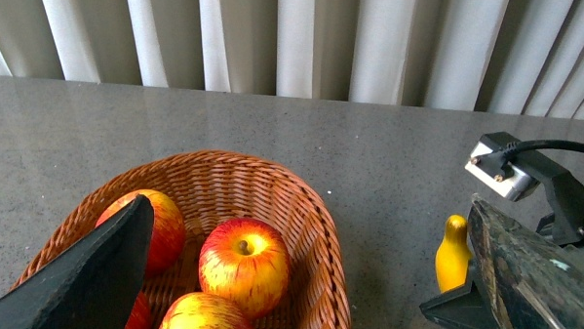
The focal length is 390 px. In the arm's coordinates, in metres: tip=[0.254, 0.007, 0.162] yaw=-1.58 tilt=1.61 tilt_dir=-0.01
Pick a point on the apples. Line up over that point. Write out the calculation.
Apples: at (244, 264)
Going straight down, the gripper lands: below the image
Error right in the image ≈ -0.023 m
Error up in the image ≈ 0.121 m
Image right, in the arm's axes = (cos(yaw), sin(yaw)) = (cos(-1.58), sin(-1.58)) = (-0.009, -1.000)
Image up, in the arm's axes = (-sin(yaw), cos(yaw)) = (1.000, -0.009)
Move = error right × image right + error up × image up = -0.023 × (-0.009, -1.000) + 0.121 × (1.000, -0.009) = (0.121, 0.022) m
Goal = tip + move = (0.254, 0.007) + (0.121, 0.022) = (0.375, 0.029) m
Distance to move = √(0.121² + 0.022²) = 0.123 m
Lined up already (within 0.02 m)? 0.123 ≥ 0.02, so no
